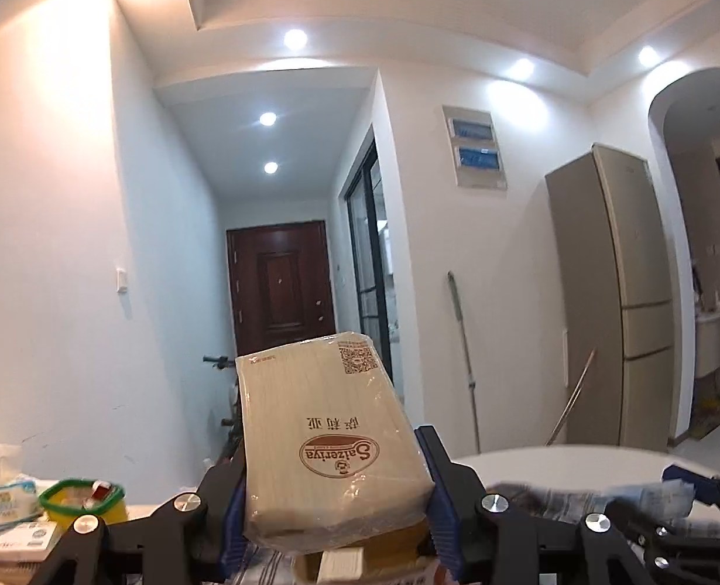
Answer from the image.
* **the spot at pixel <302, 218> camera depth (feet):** 14.0
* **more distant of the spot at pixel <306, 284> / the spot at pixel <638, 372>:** spot at pixel <306, 284>
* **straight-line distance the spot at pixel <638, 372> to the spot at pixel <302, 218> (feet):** 12.4
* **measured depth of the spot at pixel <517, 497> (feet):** 1.3
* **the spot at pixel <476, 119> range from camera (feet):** 6.0
